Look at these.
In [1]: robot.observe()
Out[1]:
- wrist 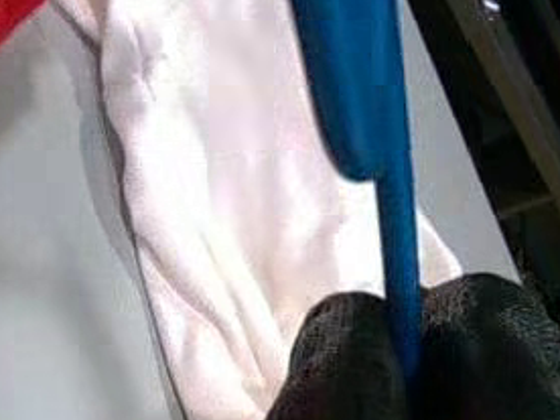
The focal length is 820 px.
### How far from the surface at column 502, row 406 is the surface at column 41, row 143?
Best guess: 0.151 metres.

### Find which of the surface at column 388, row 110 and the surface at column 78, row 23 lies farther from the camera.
Farther: the surface at column 78, row 23

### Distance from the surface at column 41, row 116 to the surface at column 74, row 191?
It comes to 0.019 metres.

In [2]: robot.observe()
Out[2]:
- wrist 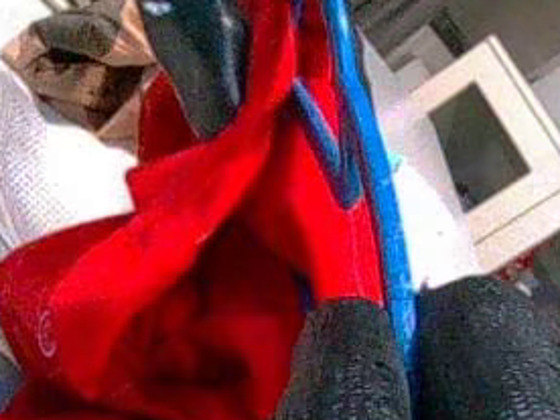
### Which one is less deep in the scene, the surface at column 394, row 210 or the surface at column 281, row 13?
It looks like the surface at column 394, row 210 is nearer.

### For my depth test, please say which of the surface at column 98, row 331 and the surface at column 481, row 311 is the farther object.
The surface at column 98, row 331 is further.

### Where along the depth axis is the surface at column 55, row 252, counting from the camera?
About 0.253 metres from the camera.

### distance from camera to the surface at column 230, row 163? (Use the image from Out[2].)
It's 0.184 metres away.

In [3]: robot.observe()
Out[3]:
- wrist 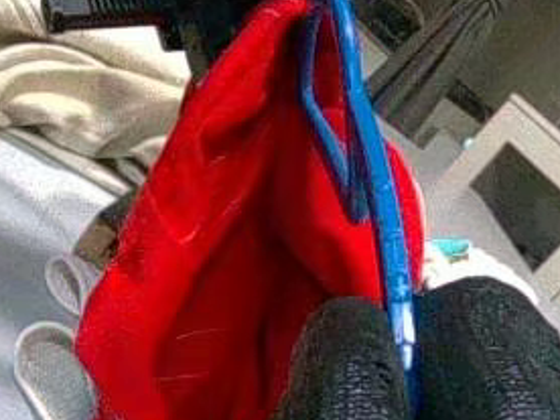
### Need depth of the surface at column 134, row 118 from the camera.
It's about 0.491 metres away.

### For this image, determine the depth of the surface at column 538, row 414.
Roughly 0.064 metres.

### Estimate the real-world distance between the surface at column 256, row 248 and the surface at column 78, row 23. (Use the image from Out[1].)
About 0.077 metres, straight-line.

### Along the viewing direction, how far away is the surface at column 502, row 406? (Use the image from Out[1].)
It's 0.067 metres away.

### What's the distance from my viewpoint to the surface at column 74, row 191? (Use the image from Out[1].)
It's 0.199 metres away.

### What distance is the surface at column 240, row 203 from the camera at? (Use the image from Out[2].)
Roughly 0.191 metres from the viewpoint.

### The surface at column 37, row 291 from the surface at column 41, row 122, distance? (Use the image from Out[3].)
Around 0.142 metres.

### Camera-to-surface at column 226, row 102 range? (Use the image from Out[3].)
The depth is 0.201 metres.

